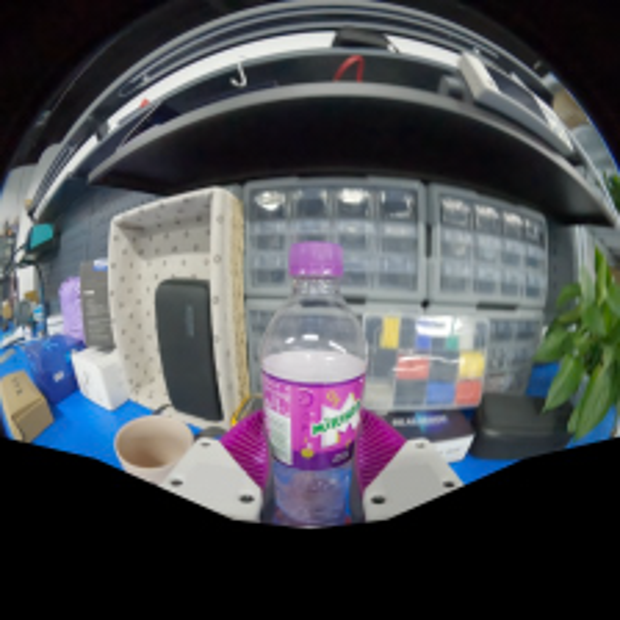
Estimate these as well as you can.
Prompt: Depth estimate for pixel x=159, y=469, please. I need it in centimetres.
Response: 13.6 cm, roughly.

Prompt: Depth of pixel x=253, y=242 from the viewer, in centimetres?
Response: The depth is 35.2 cm.

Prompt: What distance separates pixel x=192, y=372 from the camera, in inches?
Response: Looks like 12.1 in.

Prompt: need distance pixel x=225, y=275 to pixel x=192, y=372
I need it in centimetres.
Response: approx 14.6 cm

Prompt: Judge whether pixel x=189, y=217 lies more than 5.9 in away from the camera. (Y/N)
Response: Y

